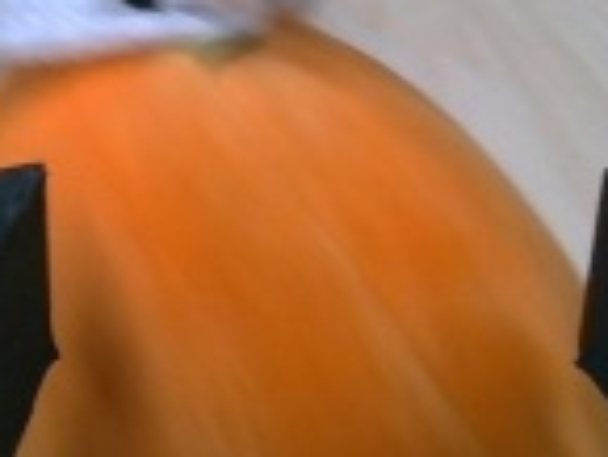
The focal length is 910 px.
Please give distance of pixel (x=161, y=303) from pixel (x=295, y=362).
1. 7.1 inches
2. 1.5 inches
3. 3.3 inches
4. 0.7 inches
4.
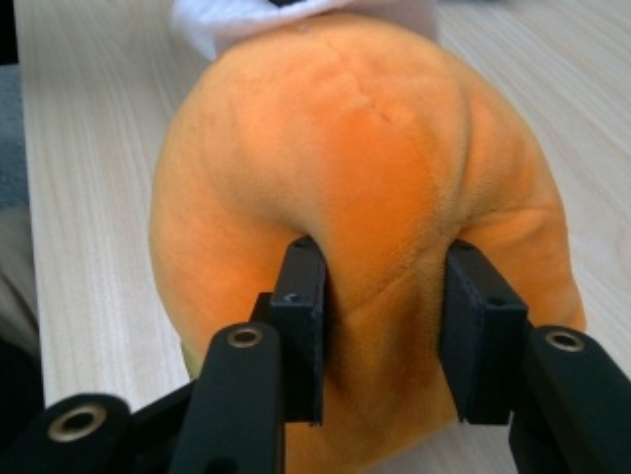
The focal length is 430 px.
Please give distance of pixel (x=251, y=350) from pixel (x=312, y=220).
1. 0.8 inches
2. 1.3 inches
2.
